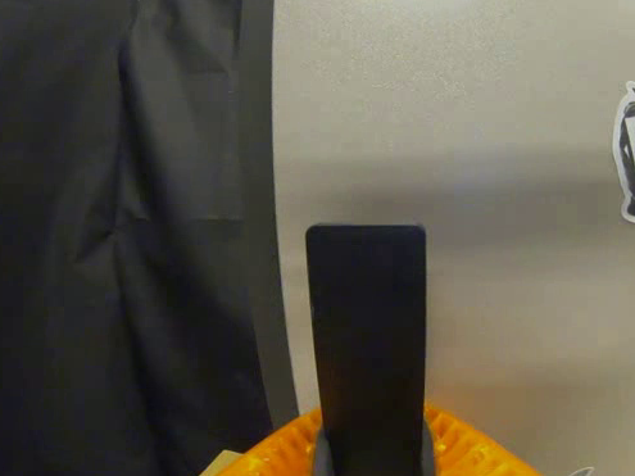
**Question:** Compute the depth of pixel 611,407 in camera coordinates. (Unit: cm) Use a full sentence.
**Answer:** Measured from the camera, pixel 611,407 is 11.7 centimetres away.

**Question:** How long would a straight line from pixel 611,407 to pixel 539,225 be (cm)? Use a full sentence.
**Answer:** The real-world distance between pixel 611,407 and pixel 539,225 is approximately 8.9 centimetres.

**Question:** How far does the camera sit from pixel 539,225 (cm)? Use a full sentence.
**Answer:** Pixel 539,225 is at a depth of 11.3 centimetres.

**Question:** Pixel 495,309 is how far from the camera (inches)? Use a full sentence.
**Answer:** Looking through the camera, pixel 495,309 is about 4.8 inches away.

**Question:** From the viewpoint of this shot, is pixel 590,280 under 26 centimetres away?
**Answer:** Yes

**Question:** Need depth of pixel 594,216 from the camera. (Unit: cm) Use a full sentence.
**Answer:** The depth of pixel 594,216 is 10.8 centimetres.

